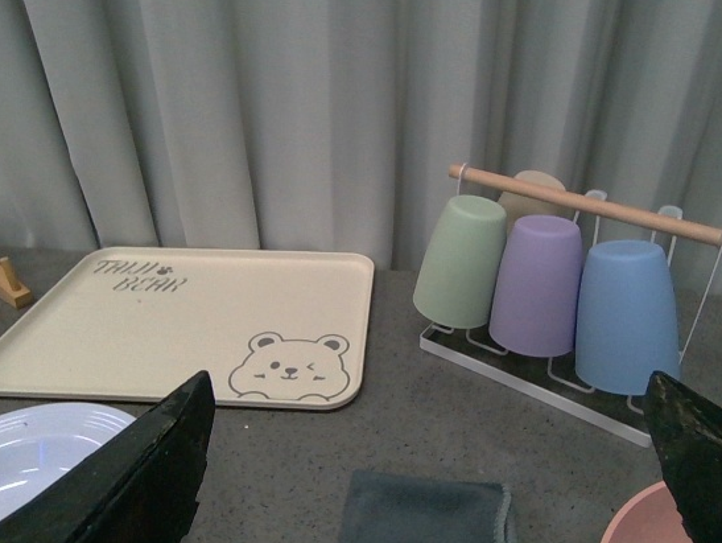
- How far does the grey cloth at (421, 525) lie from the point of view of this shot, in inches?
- Maybe 14.5 in.
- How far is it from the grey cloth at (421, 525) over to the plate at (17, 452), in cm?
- It's about 31.7 cm.
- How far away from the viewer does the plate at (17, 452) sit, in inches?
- About 16.4 in from the camera.
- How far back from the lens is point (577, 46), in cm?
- Around 54.6 cm.
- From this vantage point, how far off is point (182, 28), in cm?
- Maybe 54.5 cm.
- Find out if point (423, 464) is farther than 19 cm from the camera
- Yes
